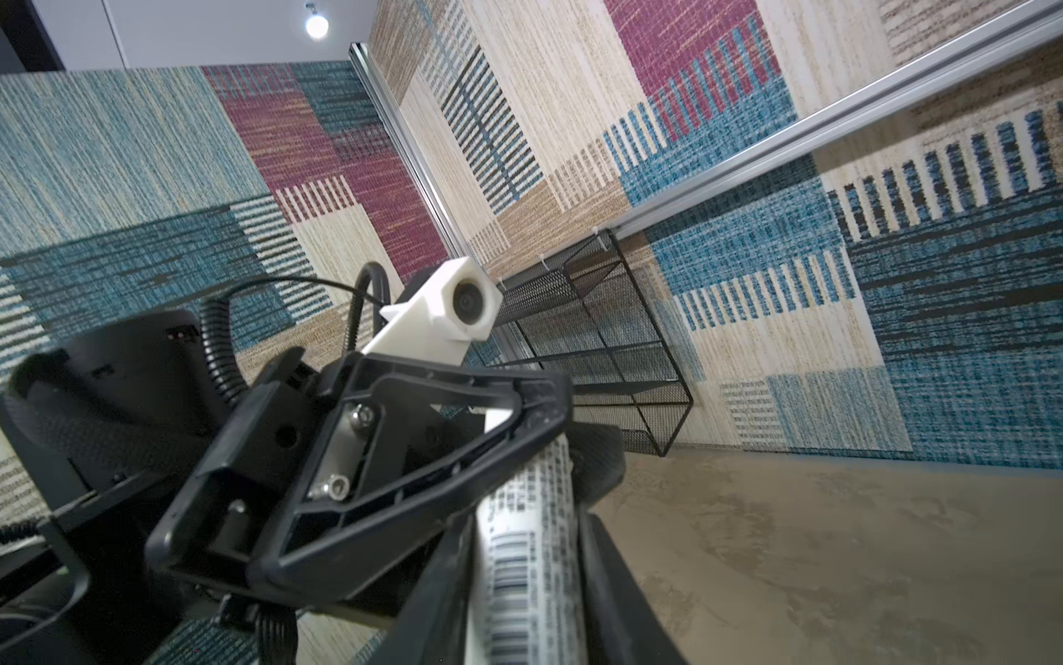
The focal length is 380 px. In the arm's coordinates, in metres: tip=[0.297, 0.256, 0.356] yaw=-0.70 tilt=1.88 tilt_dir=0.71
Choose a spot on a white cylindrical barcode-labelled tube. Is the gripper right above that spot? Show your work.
White cylindrical barcode-labelled tube: at (532, 547)
Where the gripper would land: (521, 541)
Offset right in the picture ≈ 0.005 m
Offset up in the picture ≈ -0.013 m
Picture right, in the arm's axes = (cos(yaw), sin(yaw)) = (cos(-0.70), sin(-0.70)) = (0.765, -0.644)
Picture up, in the arm's axes = (-sin(yaw), cos(yaw)) = (0.644, 0.765)
Move = offset right · picture right + offset up · picture up = 0.005 · (0.765, -0.644) + (-0.013) · (0.644, 0.765) = (-0.005, -0.013) m
Target = tip + move = (0.297, 0.256) + (-0.005, -0.013) = (0.292, 0.243) m
Distance to move = √((-0.005)² + (-0.013)²) = 0.014 m
Lined up (within 0.02 m)? 0.014 < 0.02, so yes
